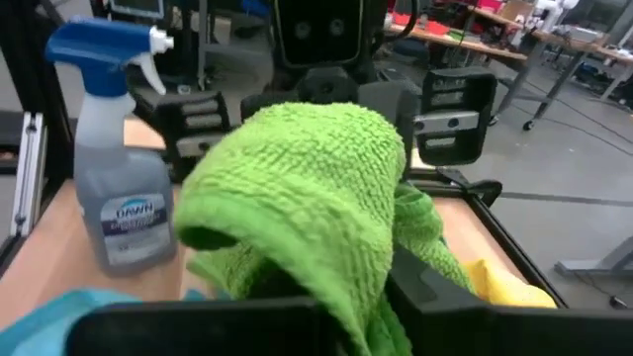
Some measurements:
point (172, 133) z-depth: 0.2m
depth at point (573, 164): 2.9m
range to point (527, 158): 2.8m
nearer the camera, point (403, 269) or point (84, 158): point (403, 269)
point (613, 226) distance from lens: 2.2m
camera depth of point (618, 220): 2.3m
